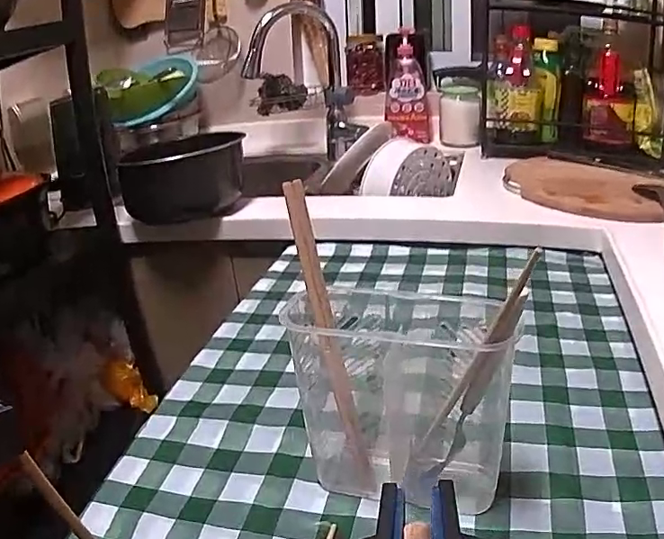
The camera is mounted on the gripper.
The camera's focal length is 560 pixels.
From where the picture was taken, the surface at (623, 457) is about 40 centimeters away.
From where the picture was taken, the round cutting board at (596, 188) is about 84 centimeters away.
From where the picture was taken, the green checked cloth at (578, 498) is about 36 centimeters away.
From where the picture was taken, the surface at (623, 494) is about 36 centimeters away.
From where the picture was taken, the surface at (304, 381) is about 37 centimeters away.
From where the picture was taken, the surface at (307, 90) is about 120 centimeters away.
